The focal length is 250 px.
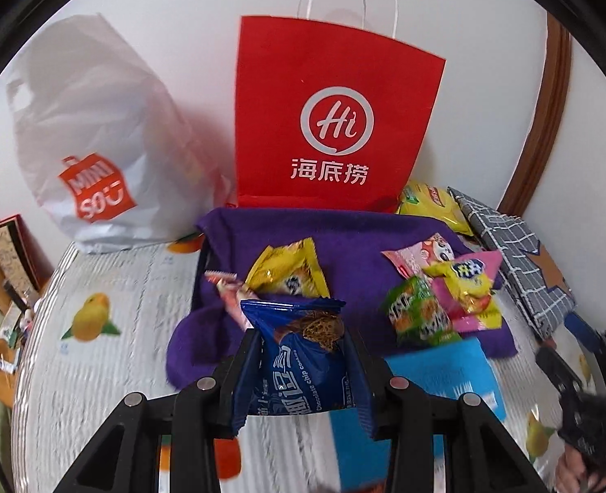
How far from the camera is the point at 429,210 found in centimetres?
37.1

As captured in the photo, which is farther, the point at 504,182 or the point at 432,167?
the point at 504,182

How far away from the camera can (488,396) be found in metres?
0.130

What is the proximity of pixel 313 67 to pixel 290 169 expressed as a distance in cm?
12.6

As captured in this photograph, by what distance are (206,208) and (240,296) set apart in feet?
0.496

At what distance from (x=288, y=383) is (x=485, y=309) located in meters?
0.234

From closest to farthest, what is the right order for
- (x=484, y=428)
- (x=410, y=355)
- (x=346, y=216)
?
(x=484, y=428), (x=410, y=355), (x=346, y=216)

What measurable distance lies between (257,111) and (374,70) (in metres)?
0.135

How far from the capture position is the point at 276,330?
102 mm

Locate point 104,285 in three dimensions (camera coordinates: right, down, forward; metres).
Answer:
(-0.240, 0.040, 0.230)

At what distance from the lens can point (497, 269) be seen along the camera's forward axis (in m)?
0.217

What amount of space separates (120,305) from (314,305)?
0.760 ft

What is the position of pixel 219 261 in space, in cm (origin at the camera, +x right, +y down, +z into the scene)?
(-9.0, 1.5, 26.2)

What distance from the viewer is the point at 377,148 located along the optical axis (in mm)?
279

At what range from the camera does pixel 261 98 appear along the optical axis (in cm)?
22.8

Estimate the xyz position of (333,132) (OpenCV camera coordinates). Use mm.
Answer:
(34, -130, 263)

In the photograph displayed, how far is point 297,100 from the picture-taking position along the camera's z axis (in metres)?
0.235

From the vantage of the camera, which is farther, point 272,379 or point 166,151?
point 166,151

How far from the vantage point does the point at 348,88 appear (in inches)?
9.03

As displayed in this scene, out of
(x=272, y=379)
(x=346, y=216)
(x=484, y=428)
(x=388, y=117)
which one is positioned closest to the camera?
(x=484, y=428)

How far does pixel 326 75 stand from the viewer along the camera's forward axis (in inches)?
8.57

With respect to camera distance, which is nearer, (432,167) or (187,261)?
(187,261)

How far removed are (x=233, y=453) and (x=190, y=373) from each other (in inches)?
2.82
